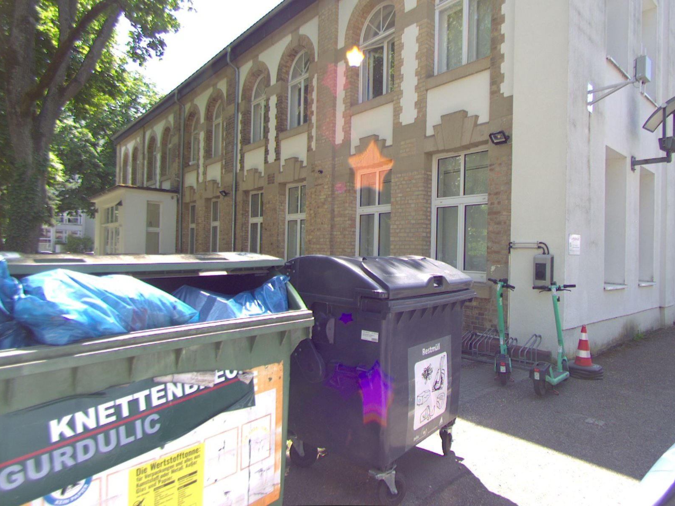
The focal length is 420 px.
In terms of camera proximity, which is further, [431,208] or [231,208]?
[231,208]

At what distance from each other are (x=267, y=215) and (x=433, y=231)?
5.59m

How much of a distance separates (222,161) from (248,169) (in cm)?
205

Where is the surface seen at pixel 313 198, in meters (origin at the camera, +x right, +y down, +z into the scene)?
(-0.58, -1.29, 10.31)

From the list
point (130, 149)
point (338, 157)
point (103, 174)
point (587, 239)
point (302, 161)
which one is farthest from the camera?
point (103, 174)

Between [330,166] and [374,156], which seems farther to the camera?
[330,166]

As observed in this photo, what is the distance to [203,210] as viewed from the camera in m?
15.4

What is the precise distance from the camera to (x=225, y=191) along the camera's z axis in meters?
13.8

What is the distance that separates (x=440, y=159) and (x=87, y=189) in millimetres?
32930

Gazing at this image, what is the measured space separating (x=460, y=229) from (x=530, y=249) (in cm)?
149

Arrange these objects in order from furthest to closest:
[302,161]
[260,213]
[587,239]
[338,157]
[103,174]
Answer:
[103,174], [260,213], [302,161], [338,157], [587,239]

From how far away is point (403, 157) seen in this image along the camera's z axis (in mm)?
8106

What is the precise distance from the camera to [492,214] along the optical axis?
22.0ft

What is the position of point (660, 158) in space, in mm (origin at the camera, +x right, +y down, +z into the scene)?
(5801, -1627, 7449)

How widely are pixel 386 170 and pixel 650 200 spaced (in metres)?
5.66

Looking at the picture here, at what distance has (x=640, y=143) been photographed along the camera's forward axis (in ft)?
26.0

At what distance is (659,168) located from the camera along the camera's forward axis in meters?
8.91

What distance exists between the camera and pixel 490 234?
22.1ft

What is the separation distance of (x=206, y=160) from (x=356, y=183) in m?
7.93

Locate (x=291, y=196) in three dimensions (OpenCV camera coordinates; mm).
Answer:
(-1299, -1536, 11892)

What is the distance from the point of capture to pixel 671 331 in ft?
28.5

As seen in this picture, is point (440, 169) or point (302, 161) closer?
point (440, 169)

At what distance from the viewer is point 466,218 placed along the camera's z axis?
24.2 feet
